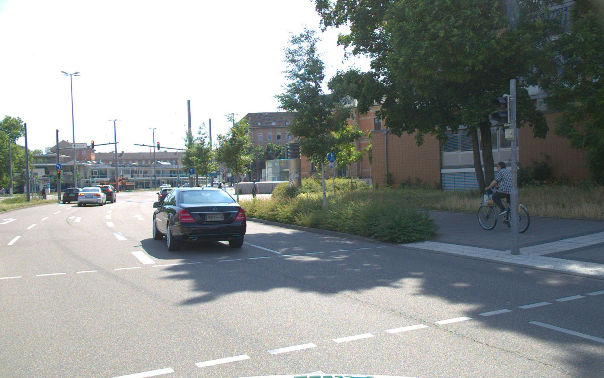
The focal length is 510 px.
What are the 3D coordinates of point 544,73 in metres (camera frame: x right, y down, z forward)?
(7.56, -3.39, 16.16)

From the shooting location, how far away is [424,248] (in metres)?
12.0

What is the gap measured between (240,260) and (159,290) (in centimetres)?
317

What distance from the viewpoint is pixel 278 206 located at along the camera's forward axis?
21.1m

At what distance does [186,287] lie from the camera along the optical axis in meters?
7.87

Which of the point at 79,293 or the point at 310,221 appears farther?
the point at 310,221

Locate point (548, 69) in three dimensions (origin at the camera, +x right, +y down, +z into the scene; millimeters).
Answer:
(7608, -3479, 15975)

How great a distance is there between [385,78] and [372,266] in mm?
15162

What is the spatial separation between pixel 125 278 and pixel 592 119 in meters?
14.5

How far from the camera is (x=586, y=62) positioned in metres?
15.4

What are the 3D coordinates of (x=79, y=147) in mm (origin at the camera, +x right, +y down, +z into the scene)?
(-24378, -3962, 54486)

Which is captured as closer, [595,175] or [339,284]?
[339,284]

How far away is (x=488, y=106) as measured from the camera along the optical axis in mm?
17319

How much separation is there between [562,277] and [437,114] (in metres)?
14.6

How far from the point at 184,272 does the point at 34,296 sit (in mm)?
2559

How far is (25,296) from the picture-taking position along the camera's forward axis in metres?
7.25

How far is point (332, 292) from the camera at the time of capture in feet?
24.1

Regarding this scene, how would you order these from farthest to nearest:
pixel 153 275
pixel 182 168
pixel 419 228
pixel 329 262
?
pixel 182 168 → pixel 419 228 → pixel 329 262 → pixel 153 275

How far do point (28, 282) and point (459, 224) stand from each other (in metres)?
12.1

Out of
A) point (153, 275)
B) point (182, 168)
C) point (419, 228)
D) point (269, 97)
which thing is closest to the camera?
point (153, 275)

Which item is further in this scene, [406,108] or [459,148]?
[459,148]

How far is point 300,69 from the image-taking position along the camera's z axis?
18.4m

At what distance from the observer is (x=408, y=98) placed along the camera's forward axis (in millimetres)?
24363
